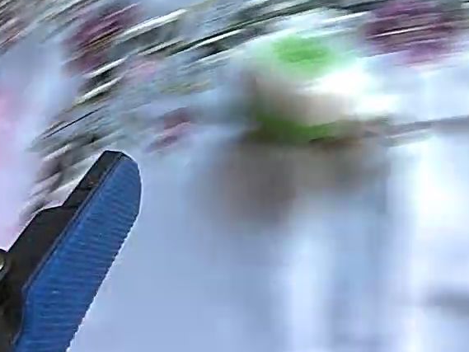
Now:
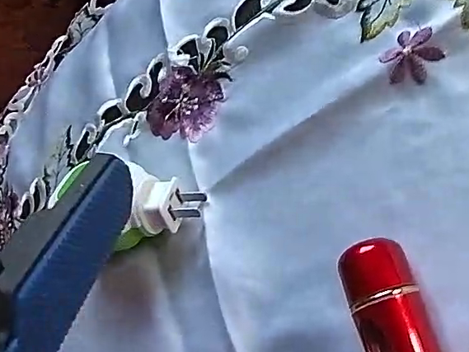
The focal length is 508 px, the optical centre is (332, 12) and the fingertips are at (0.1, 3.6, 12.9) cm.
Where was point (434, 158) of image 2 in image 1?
out of view
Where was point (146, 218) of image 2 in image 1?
[336, 121]
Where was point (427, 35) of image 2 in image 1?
out of view
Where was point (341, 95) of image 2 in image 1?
out of view
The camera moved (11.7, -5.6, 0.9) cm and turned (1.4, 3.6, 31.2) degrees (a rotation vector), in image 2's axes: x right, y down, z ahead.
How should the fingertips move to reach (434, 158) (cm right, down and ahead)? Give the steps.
In image 1: out of view, so can't triangulate
Estimated depth: about 19.5 cm
Right of the camera: about 4.1 cm
Down from the camera: about 5.9 cm
Offset = (right, down, depth) - fingertips = (4.1, 5.9, 19.5) - (0.1, 3.6, 12.9) = (4.0, 2.3, 6.6) cm
If I closed now, would that point be between the fingertips? no
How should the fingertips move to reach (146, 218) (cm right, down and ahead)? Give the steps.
In image 1: (336, 121)
Lens distortion: too large to triangulate
Estimated depth: about 22.8 cm
Right of the camera: about -9.3 cm
Down from the camera: about 10.3 cm
Offset = (right, down, depth) - fingertips = (-9.3, 10.3, 22.8) - (0.1, 3.6, 12.9) = (-9.4, 6.7, 9.9) cm
If I closed now, would that point be between the fingertips? no
